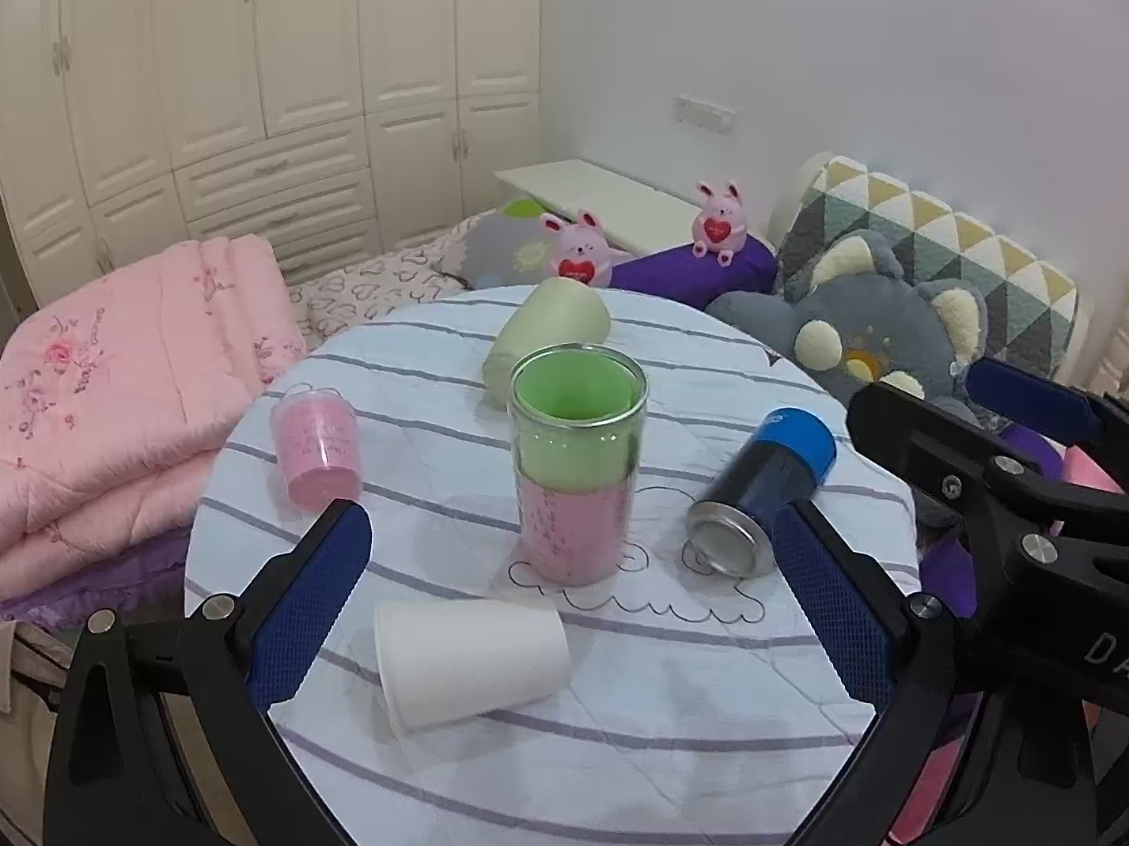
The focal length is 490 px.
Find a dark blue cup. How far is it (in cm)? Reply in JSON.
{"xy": [761, 490], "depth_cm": 26.0}
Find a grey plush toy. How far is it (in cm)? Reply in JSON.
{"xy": [880, 334], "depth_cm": 71.7}
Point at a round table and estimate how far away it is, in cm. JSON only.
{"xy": [658, 751], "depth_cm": 18.9}
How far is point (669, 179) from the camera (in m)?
1.535
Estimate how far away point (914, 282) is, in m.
0.746
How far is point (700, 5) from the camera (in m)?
1.124
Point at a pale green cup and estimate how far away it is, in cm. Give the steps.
Position in the image: (547, 330)
Edge pixels: (482, 371), (600, 294)
Span in pixels = sqrt((600 - 482)^2 + (371 - 294)^2) = 141 px
True span: about 11.8 cm
Distance from the camera = focal length * true span / span in pixels = 490 * 11.8 / 141 = 41.0 cm
